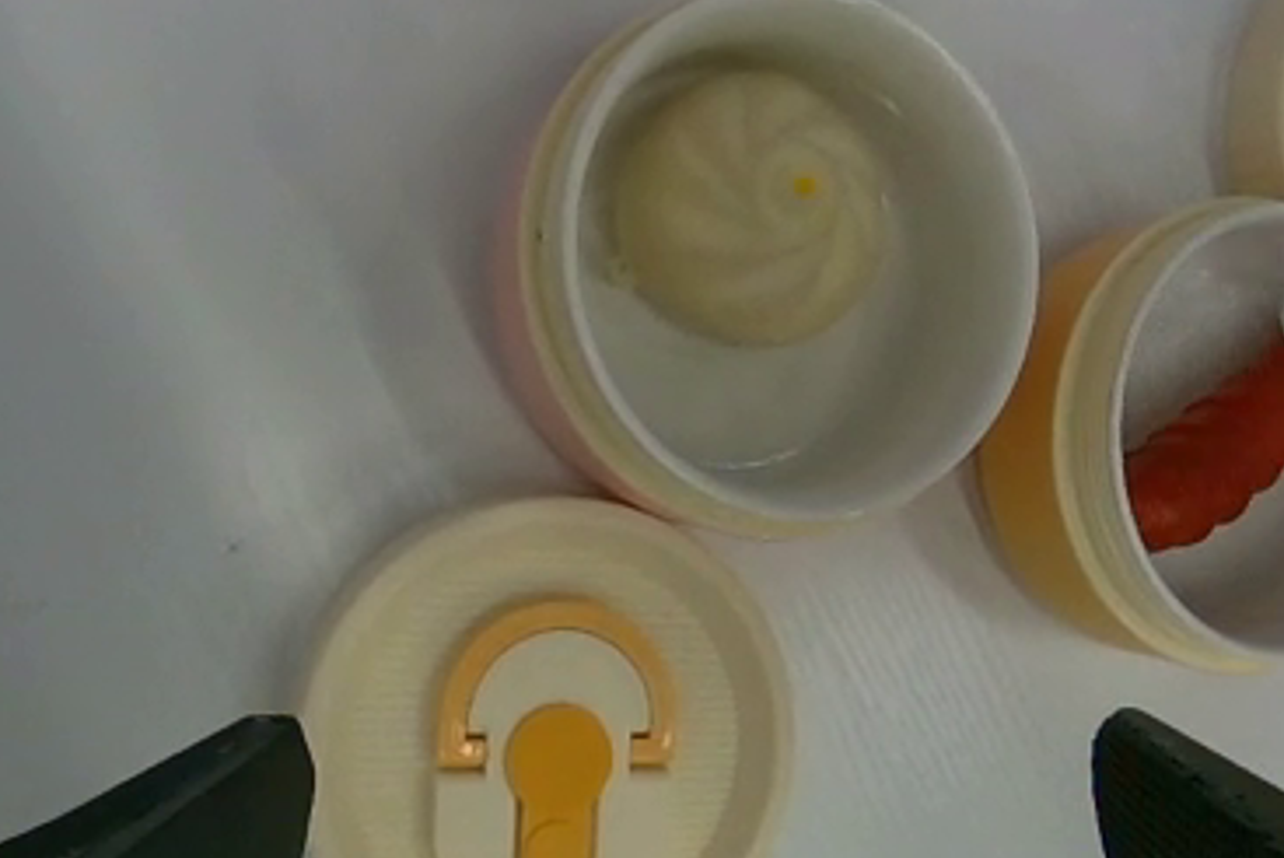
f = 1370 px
| the smooth pale beige bun breadth | 5.7 cm |
| dist the glossy red-orange sausage seen at (1194, 481) to the round cream lid seen at (547, 726) | 16.4 cm |
| the round cream lid seen at (547, 726) depth from viewpoint | 30.2 cm |
| the glossy red-orange sausage z distance from camera | 32.6 cm |
| the smooth pale beige bun distance from viewpoint | 27.8 cm |
